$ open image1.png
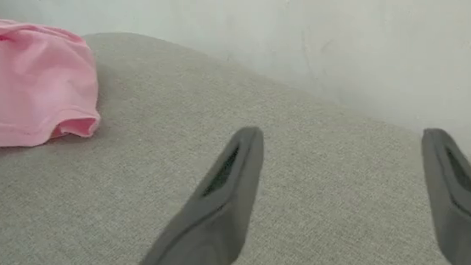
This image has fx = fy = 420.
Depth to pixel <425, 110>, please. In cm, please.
45.9 centimeters
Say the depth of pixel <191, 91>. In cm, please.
42.9 centimeters
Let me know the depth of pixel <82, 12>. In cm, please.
102.3 centimeters
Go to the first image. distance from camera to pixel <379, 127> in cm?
36.8 centimeters
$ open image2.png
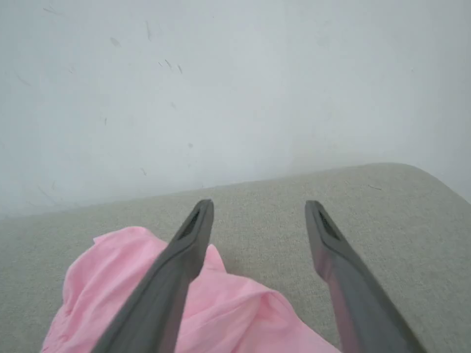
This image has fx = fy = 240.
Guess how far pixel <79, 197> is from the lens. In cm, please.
63.6 centimeters
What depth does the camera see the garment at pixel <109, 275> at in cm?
20.6 centimeters
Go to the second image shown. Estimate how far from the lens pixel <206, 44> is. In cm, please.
43.2 centimeters
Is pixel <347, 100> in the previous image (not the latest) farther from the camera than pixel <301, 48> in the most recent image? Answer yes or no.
yes
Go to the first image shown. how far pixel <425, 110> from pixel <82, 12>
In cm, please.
83.1 centimeters
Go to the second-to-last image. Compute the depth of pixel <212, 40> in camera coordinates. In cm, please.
70.8 centimeters
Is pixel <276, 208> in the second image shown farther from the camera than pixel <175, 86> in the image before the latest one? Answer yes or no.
no
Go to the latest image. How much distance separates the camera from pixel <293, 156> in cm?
55.2 centimeters
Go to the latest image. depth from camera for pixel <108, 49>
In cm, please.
44.4 centimeters
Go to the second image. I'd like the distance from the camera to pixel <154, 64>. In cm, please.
45.6 centimeters
